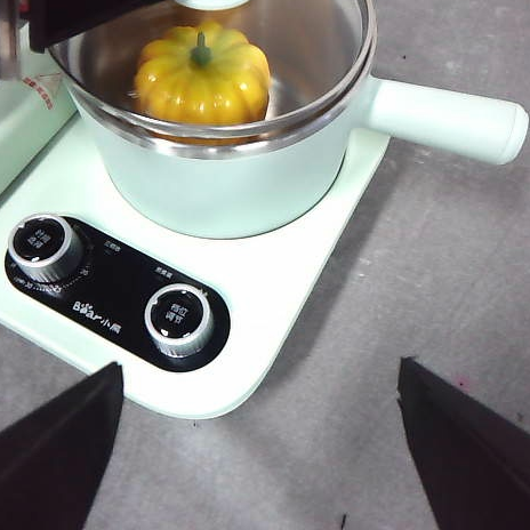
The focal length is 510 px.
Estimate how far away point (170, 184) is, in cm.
25.0
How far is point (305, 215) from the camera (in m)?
0.307
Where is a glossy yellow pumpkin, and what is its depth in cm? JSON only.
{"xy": [200, 75], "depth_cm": 27.9}
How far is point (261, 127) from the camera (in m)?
0.216
